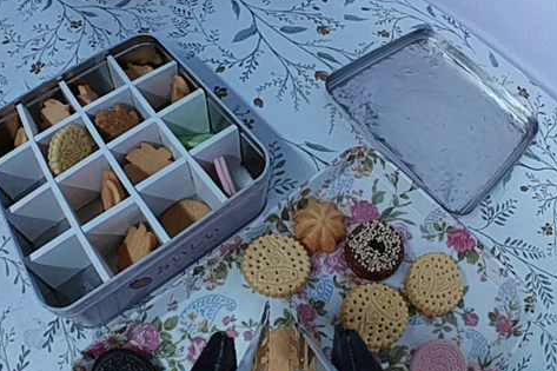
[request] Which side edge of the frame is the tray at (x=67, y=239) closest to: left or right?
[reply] Left.
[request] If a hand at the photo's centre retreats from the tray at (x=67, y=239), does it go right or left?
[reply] Right.
